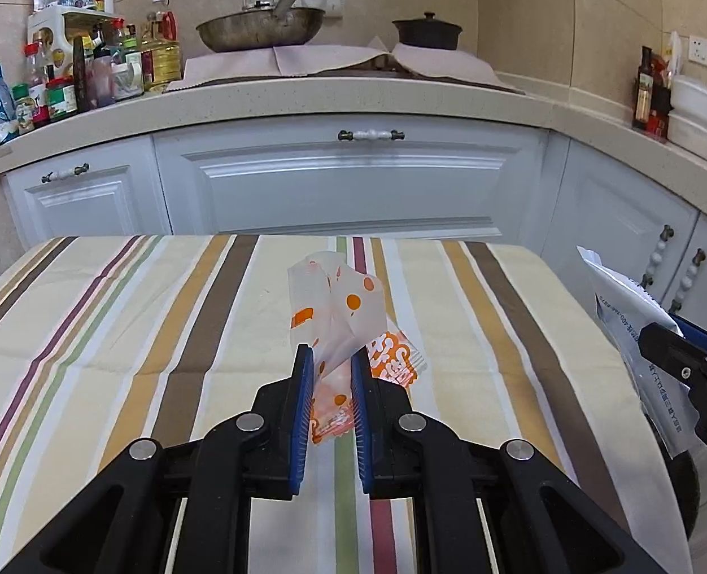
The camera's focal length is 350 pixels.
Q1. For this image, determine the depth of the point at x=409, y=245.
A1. approx. 410 mm

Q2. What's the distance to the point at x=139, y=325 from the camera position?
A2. approx. 276 mm

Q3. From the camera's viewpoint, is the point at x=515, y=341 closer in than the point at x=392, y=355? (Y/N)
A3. N

